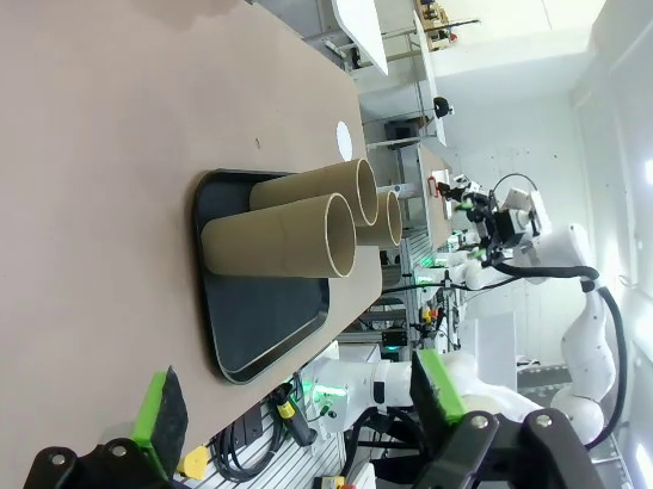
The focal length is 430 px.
> Looking at this photo, what's the depth of the tall tapered matte tan-brown cup located at <303, 239>?
40.9 cm
> Can you tell whether the tall tapered matte tan-brown cup located at <303, 239> is broader than 5 cm?
yep
> What length does the tall tapered matte tan-brown cup located at <303, 239> have?
16.6 cm
